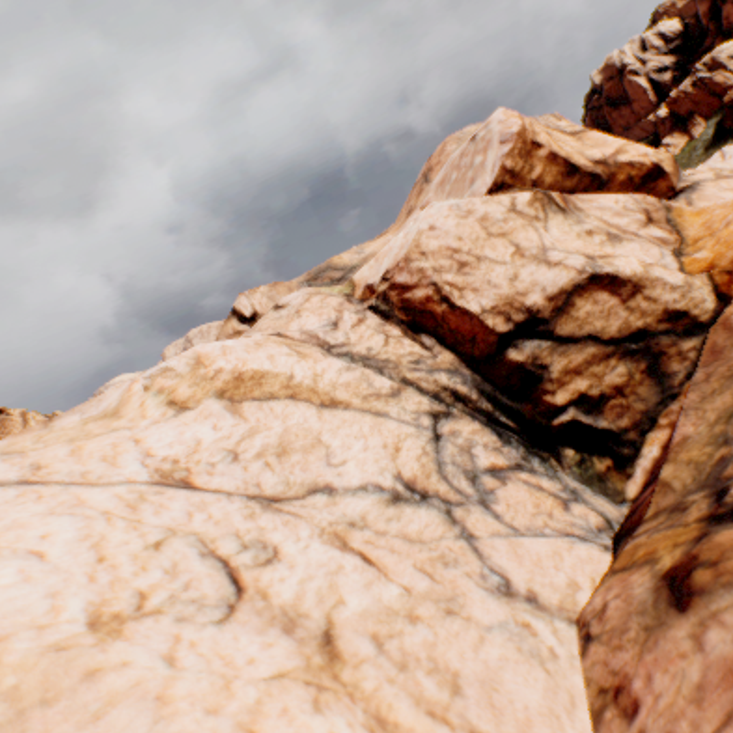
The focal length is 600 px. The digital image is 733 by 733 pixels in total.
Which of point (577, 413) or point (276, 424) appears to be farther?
point (577, 413)

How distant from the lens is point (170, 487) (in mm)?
10125

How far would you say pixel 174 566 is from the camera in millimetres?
8272

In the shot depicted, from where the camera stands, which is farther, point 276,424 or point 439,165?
point 439,165

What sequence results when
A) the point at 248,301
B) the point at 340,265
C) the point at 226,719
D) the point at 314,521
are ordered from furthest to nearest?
the point at 340,265
the point at 248,301
the point at 314,521
the point at 226,719

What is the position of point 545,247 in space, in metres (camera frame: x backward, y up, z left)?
(-15.78, 3.19, -4.67)

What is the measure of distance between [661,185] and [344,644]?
733 inches

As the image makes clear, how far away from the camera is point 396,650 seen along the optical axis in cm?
800

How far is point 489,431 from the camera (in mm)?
15123

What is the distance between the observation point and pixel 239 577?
335 inches

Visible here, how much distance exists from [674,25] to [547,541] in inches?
3494

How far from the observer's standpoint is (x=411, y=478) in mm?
12505

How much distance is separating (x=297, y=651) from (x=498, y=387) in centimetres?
969

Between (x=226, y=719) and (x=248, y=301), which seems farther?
(x=248, y=301)

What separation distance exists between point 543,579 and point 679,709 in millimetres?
3699

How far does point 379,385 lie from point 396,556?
5386mm

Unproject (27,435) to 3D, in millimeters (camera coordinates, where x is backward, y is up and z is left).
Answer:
(-11441, -1320, 6645)

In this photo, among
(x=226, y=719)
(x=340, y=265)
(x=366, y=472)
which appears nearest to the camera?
(x=226, y=719)

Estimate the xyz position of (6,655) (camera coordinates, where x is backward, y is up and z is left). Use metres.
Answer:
(-6.01, -2.85, 3.59)

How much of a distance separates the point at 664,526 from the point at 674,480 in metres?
1.31

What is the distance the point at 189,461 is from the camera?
1123cm

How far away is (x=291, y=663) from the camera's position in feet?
23.4

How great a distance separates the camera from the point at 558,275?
15020 millimetres
